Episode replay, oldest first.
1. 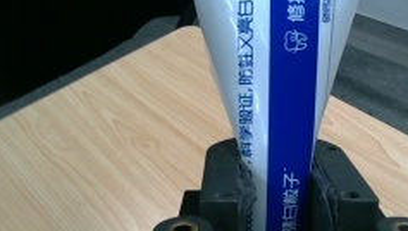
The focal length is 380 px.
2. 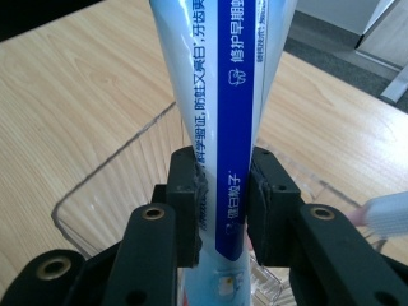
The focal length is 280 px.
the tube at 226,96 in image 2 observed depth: 7.7 cm
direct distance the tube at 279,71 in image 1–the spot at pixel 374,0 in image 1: 166.5 cm
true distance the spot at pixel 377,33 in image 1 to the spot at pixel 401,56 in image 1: 15.6 cm
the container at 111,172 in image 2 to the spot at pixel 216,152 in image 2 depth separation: 16.9 cm
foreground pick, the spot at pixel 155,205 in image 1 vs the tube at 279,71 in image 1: the tube at 279,71 in image 1
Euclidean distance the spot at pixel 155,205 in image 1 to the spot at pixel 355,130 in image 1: 22.6 cm
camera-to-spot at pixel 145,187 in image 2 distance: 24.5 cm
